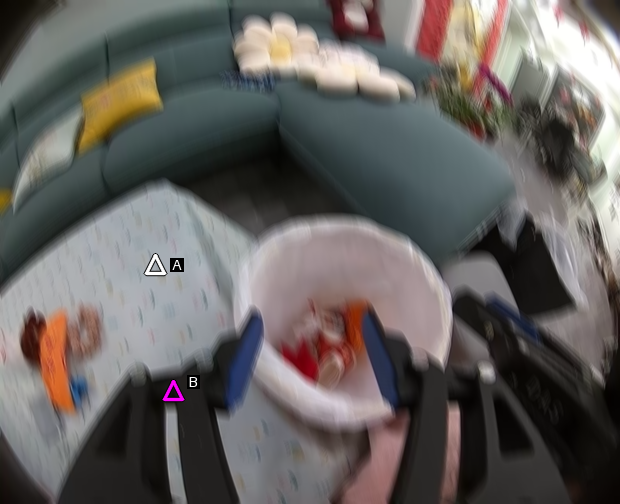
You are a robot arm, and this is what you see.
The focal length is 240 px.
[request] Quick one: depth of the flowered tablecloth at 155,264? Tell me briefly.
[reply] Estimated at 288 mm.
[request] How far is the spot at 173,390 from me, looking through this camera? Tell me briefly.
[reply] It's roughly 64 mm from the lens.
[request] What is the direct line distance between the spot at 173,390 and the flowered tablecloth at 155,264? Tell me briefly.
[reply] Somewhere around 284 mm.
